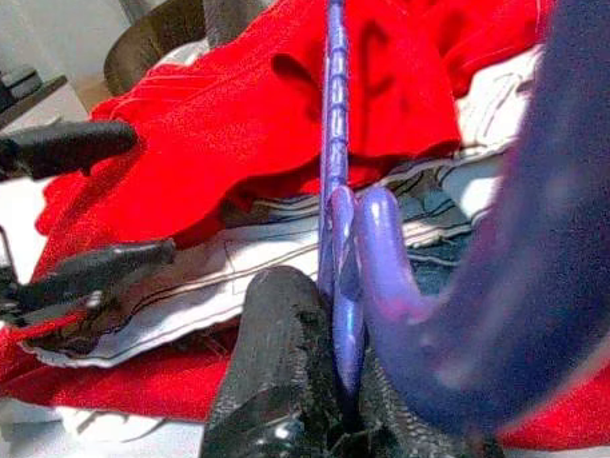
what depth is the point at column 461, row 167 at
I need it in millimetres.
Roughly 227 millimetres from the viewpoint.
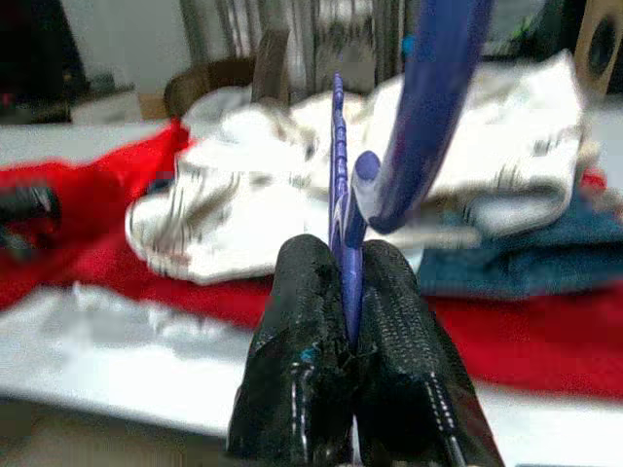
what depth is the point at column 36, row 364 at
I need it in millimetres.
Roughly 263 millimetres from the viewpoint.
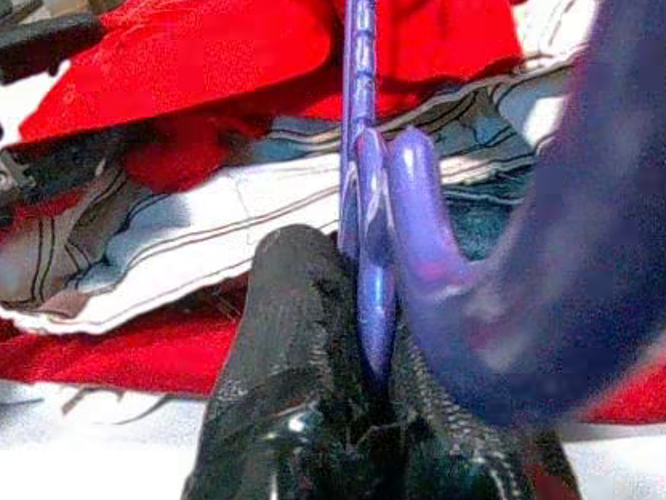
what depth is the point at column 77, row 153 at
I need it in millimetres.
Roughly 258 millimetres from the viewpoint.
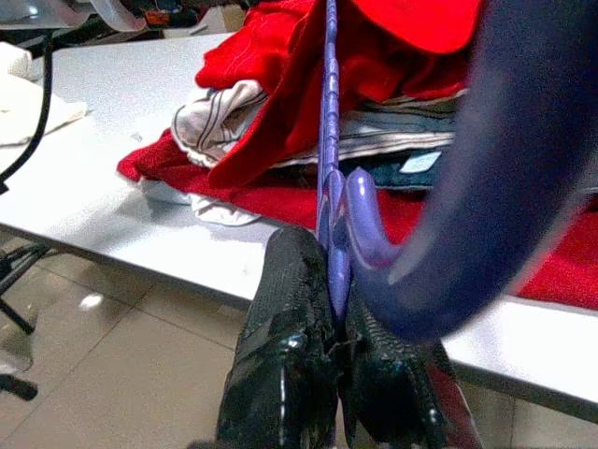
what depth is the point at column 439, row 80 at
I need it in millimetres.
Roughly 232 millimetres from the viewpoint.
